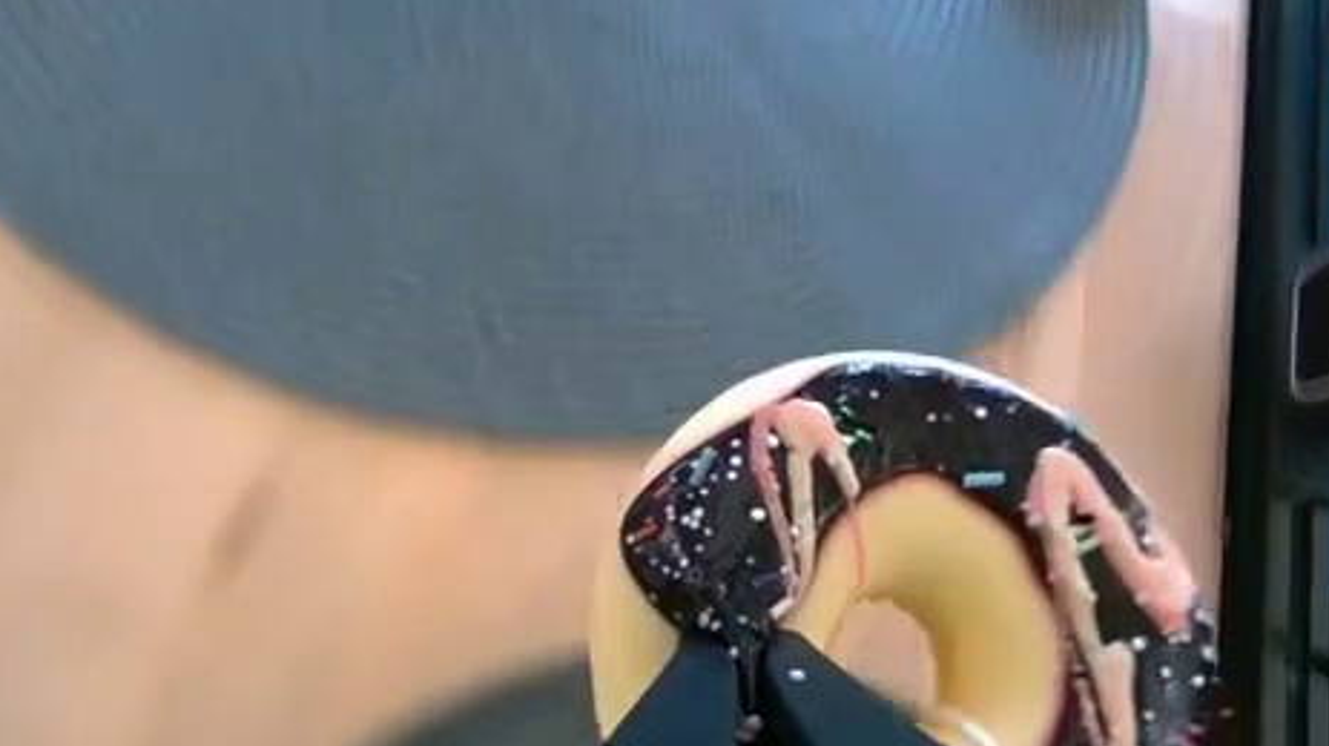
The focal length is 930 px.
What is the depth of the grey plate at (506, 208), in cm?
25.7
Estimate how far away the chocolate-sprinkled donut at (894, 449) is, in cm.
12.4
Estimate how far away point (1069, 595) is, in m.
0.122
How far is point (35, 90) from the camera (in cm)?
22.3
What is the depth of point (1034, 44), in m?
0.308
